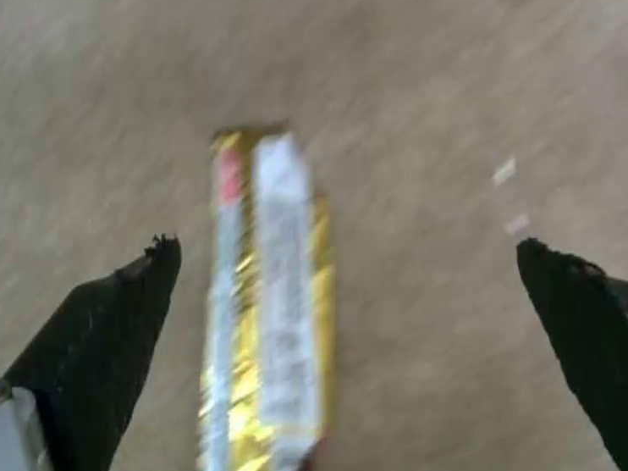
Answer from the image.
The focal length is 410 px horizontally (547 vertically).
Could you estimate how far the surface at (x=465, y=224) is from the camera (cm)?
27.2 centimeters
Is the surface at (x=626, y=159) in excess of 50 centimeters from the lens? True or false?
false
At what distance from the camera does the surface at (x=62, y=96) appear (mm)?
280 millimeters
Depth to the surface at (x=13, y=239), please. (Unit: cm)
24.8 centimeters
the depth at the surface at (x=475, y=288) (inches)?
10.2 inches
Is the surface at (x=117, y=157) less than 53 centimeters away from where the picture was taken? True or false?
true
